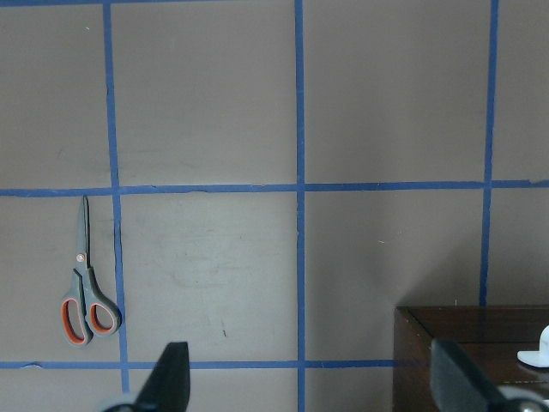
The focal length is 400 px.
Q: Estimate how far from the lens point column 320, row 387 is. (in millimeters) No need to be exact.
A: ~540 mm
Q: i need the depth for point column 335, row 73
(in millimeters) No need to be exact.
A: ~504 mm
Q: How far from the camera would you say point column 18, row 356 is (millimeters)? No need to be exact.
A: ~543 mm
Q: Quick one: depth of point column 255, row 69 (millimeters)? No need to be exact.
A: ~505 mm
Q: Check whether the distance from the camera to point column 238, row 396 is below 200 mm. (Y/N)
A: N
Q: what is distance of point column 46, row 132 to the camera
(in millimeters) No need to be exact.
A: ~515 mm
